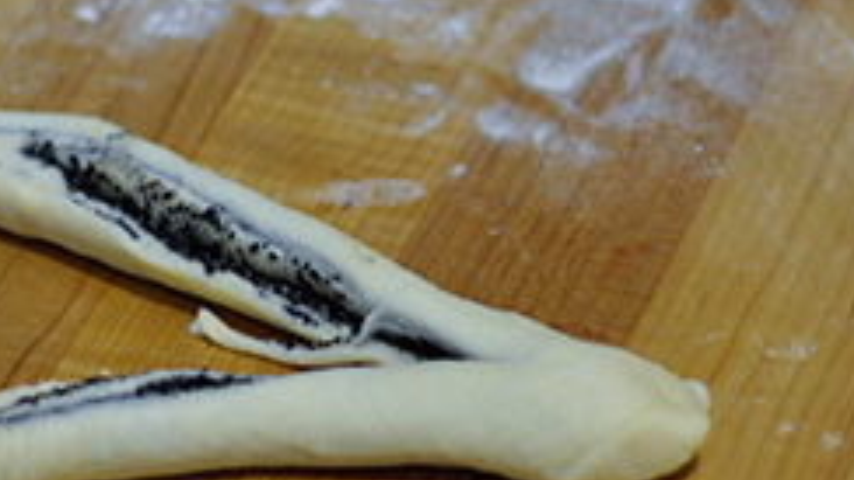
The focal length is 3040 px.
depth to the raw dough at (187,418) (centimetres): 55.1
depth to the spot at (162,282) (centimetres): 58.1
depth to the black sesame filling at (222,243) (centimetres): 57.7
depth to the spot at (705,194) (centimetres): 59.3
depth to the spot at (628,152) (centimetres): 60.1
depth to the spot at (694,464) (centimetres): 55.8
